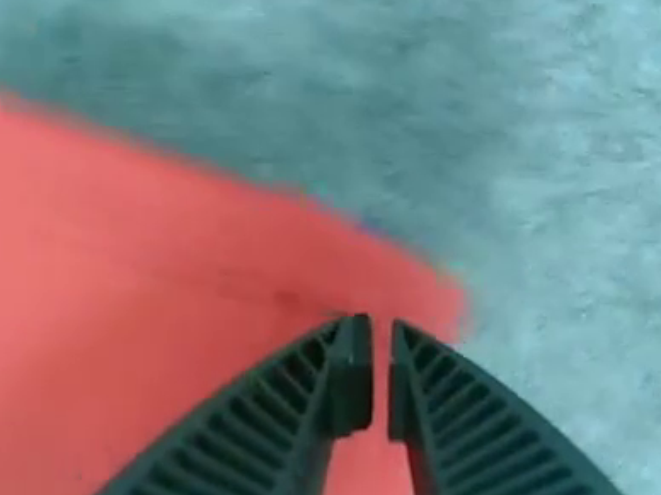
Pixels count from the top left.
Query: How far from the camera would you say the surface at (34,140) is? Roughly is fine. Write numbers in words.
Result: one hundred ninety-eight millimetres
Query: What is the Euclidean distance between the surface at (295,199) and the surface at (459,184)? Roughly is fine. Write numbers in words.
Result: fifty-one millimetres
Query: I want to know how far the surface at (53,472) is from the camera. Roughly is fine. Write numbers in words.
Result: one hundred ninety-six millimetres
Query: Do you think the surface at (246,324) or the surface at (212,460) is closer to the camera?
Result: the surface at (212,460)
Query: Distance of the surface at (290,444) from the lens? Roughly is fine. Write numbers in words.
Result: one hundred four millimetres
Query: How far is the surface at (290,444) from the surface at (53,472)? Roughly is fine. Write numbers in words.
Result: one hundred thirteen millimetres
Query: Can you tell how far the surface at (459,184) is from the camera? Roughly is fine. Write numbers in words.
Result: two hundred twenty-nine millimetres
